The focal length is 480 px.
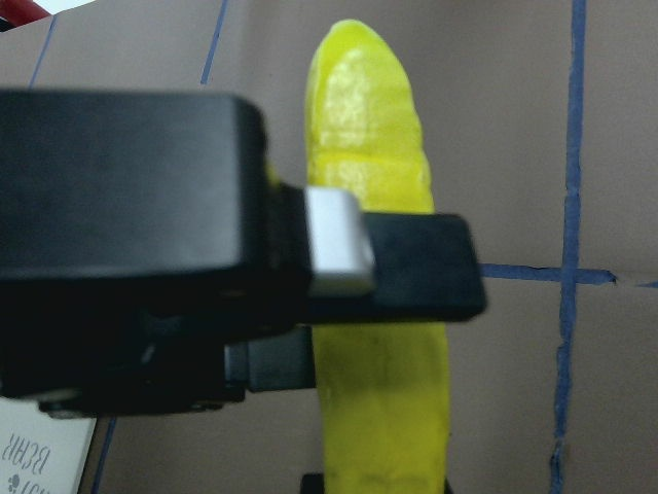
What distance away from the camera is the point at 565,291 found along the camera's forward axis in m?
0.319

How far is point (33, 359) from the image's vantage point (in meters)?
0.083

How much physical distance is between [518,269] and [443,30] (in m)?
0.230

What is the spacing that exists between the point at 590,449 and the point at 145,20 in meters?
0.715

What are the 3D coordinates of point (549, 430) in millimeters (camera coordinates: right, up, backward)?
(138, -117, -300)

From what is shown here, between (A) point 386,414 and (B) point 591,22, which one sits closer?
(A) point 386,414

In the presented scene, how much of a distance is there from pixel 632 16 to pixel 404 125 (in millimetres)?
333

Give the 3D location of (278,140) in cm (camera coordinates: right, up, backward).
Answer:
(-5.3, 10.6, -48.2)

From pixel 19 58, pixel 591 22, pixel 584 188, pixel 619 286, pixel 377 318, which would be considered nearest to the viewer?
pixel 377 318

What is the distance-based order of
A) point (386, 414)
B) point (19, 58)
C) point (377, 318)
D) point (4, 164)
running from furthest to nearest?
1. point (19, 58)
2. point (386, 414)
3. point (377, 318)
4. point (4, 164)

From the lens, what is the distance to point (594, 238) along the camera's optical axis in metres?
0.320

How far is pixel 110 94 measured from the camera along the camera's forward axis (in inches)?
2.55

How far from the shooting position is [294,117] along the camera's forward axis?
480mm

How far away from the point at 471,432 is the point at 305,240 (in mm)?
287

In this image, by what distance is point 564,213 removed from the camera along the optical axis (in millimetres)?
333

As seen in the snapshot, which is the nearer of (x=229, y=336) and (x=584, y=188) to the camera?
(x=229, y=336)

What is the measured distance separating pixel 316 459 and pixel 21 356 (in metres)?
0.321

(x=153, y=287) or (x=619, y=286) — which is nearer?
(x=153, y=287)

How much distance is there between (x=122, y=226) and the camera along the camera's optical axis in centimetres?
6.0

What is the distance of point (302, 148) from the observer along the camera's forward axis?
46.3cm

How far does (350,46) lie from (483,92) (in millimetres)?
295

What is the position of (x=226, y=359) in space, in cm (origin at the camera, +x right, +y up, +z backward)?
(-3.4, -3.7, -15.4)

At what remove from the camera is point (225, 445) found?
405 millimetres
